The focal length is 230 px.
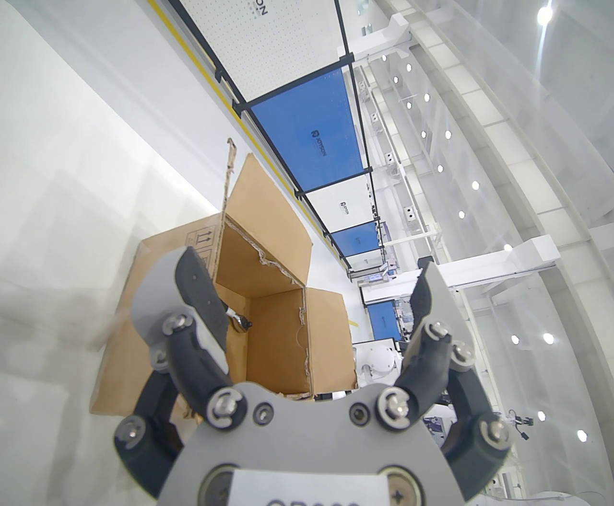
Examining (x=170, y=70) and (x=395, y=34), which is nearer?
(x=170, y=70)

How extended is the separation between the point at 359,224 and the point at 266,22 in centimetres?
321.6

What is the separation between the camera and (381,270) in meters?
6.234

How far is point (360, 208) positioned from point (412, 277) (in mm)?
3280

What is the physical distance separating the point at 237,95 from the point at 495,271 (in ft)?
18.627

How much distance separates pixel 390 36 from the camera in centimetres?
515.6

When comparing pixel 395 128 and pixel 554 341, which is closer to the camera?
pixel 554 341

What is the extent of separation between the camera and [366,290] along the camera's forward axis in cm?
666.7

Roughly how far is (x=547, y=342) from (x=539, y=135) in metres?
4.379

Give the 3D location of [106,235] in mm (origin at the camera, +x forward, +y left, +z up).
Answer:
(306, 289, 24)

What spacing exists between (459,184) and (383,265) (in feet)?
9.496

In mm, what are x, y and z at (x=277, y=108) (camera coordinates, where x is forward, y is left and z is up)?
(2261, 361, 1452)

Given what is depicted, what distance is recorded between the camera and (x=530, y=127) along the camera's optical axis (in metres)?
4.293

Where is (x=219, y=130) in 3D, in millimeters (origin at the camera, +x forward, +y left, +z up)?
(1806, 756, 991)

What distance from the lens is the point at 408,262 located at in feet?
22.045

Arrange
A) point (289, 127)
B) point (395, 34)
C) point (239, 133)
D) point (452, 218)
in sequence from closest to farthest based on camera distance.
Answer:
1. point (239, 133)
2. point (289, 127)
3. point (395, 34)
4. point (452, 218)

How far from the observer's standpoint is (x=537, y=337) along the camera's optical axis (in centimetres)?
486.8

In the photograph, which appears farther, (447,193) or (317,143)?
(447,193)

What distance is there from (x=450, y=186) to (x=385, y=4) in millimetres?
5110

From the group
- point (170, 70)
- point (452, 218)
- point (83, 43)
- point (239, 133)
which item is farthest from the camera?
point (452, 218)

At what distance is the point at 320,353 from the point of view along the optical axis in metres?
0.506

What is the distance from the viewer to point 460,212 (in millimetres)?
6354

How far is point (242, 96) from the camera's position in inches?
83.00
